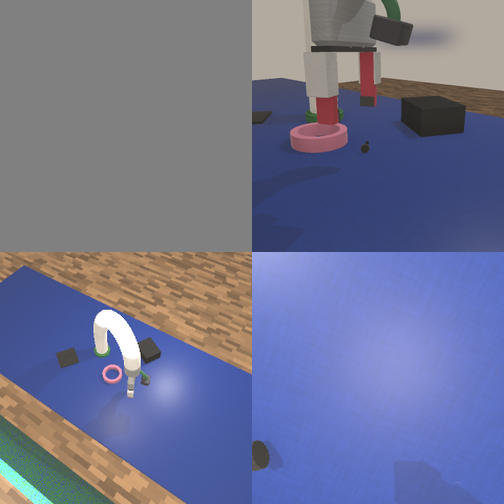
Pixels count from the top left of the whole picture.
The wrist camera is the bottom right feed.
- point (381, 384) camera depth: 17.5 cm
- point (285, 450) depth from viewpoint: 18.9 cm
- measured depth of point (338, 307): 17.1 cm
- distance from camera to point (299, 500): 19.4 cm
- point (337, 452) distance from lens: 18.6 cm
